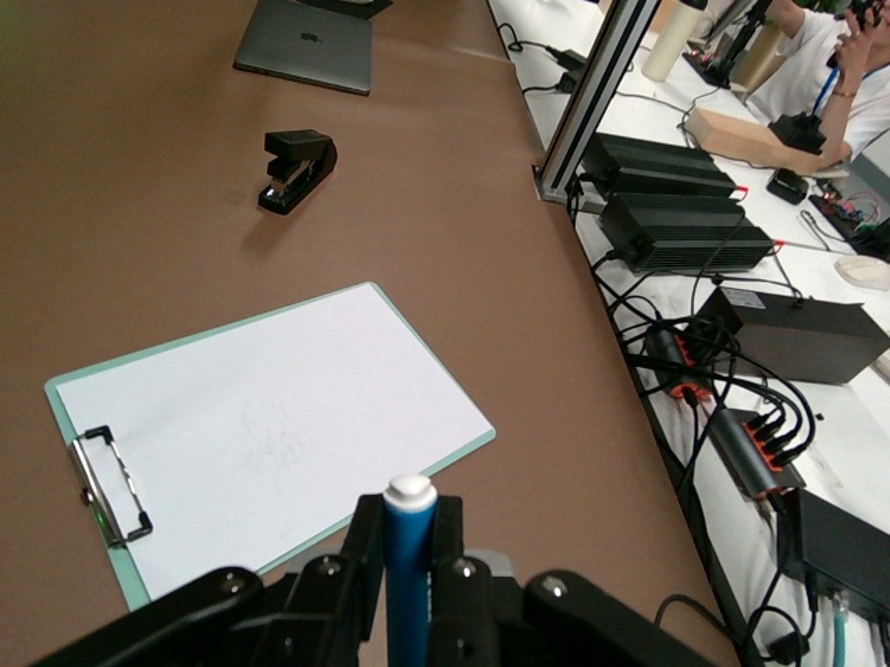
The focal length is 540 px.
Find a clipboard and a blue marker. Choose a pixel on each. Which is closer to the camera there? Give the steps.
Clipboard: at (252, 427), depth ≈ 44.1 cm
Blue marker: at (409, 499), depth ≈ 14.7 cm
Comparison: 14.7 < 44.1
Answer: blue marker
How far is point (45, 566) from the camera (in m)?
0.341
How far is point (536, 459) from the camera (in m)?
0.498
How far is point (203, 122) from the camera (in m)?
0.710
